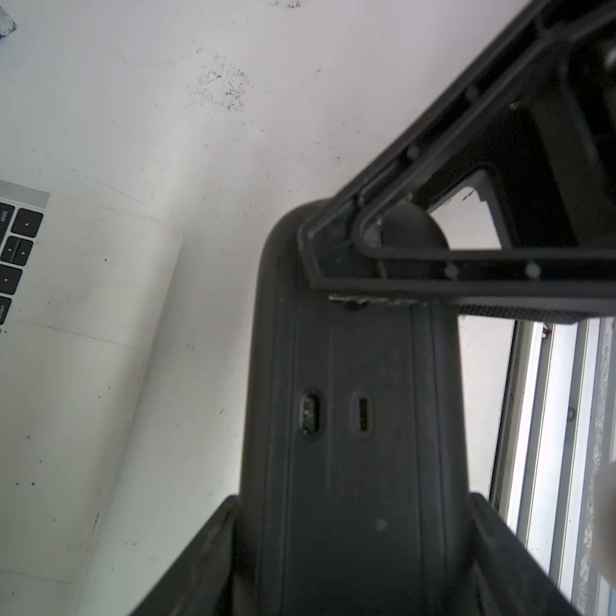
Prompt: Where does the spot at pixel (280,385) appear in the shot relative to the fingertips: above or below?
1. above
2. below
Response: 1

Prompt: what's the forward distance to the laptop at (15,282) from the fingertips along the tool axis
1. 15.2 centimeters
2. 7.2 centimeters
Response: 1

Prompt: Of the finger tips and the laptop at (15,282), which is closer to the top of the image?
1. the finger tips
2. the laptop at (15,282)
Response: 2

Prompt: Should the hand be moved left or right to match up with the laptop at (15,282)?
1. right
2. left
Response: 2

